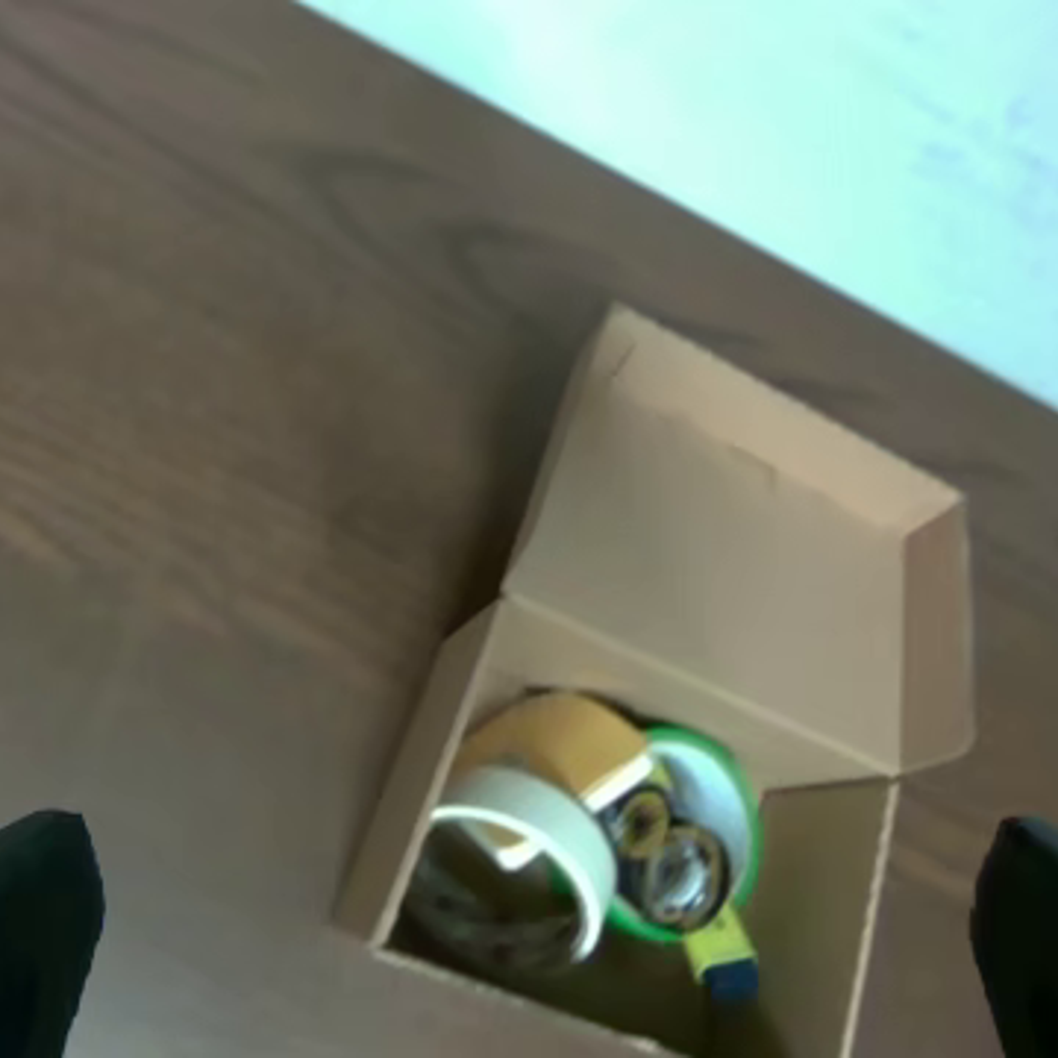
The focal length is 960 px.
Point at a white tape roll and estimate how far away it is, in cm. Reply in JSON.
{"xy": [506, 797], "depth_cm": 36.4}
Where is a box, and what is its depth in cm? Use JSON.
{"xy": [736, 583], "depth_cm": 42.3}
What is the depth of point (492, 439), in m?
0.501
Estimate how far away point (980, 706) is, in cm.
56.1
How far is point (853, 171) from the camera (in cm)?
54.2
